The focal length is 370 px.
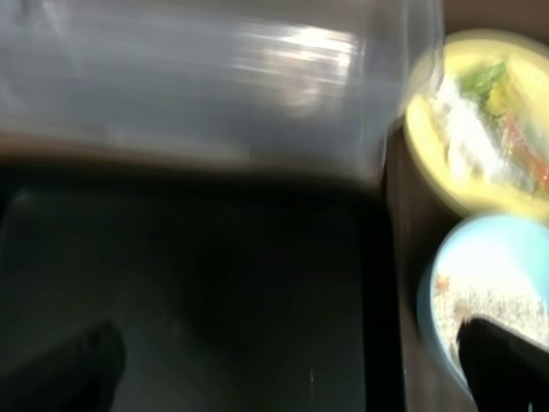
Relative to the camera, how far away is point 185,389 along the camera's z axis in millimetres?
227

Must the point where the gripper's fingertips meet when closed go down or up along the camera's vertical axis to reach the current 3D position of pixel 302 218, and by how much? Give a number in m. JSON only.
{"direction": "up", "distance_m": 0.025}

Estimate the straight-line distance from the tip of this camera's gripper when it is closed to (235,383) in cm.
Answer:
15.8

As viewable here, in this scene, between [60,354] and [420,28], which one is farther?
[420,28]

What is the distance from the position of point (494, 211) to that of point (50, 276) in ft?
1.061

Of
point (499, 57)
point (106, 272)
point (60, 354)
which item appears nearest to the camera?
point (60, 354)

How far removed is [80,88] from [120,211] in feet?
0.274

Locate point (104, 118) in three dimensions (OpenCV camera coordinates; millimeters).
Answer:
(-123, -64, 275)

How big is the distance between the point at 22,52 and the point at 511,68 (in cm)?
37.8

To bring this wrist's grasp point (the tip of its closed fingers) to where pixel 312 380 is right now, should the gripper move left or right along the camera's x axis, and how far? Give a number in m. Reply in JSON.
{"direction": "right", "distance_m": 0.022}

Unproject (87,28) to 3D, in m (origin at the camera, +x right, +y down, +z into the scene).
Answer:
(-0.162, -0.154, 0.326)

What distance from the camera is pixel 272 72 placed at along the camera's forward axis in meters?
0.314

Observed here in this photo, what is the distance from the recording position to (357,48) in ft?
1.097

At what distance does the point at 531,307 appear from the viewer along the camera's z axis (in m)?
0.260

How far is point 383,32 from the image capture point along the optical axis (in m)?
0.324

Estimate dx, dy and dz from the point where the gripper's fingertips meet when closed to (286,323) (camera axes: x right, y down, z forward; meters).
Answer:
(0.005, 0.044, 0.151)

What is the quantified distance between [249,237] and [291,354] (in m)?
0.083

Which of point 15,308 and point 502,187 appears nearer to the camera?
point 15,308

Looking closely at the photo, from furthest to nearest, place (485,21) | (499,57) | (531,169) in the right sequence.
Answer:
(485,21), (499,57), (531,169)

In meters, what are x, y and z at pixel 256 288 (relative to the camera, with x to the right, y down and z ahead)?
(-0.012, 0.056, 0.252)

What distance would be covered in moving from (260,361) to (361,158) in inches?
6.51

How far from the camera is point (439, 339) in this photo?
22.2 centimetres

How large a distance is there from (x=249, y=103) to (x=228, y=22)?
0.146 meters

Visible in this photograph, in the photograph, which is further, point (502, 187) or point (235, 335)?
point (502, 187)

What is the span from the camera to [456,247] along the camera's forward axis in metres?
0.254

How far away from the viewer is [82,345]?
82 mm

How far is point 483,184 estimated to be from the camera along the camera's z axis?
0.955 feet
